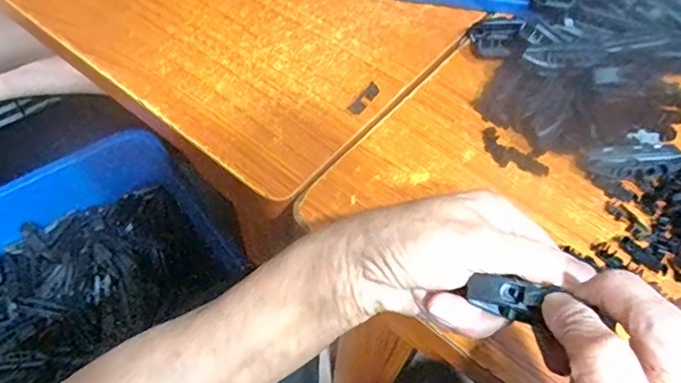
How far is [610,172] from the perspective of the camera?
389 millimetres

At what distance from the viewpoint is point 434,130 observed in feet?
1.371

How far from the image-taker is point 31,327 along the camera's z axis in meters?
0.718

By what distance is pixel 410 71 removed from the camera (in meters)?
0.457

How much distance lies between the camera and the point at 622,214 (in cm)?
38.0

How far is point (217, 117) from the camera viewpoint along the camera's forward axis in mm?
421

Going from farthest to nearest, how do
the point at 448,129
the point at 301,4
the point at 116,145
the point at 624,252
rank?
the point at 116,145 > the point at 301,4 > the point at 448,129 > the point at 624,252

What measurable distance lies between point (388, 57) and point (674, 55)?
24.2cm

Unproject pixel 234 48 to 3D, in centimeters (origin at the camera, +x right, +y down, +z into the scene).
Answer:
(-9.5, -12.8, 46.8)

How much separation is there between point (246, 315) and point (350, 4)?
1.123ft

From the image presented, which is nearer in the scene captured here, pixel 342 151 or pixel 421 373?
pixel 342 151

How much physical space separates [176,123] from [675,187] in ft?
1.253

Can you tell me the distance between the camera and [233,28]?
19.02 inches

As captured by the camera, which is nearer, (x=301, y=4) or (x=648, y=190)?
(x=648, y=190)

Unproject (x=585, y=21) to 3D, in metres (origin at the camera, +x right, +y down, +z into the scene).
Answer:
(0.215, -0.149, 0.459)

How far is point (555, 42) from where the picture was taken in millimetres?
431

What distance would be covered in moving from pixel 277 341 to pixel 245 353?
0.060ft

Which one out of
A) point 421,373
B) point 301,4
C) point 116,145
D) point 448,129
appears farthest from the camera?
point 421,373

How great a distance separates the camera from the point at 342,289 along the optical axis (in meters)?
0.277

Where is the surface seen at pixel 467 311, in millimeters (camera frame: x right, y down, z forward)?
(63, 60, 260)

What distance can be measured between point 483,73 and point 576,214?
15.0cm

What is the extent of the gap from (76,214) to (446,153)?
620mm
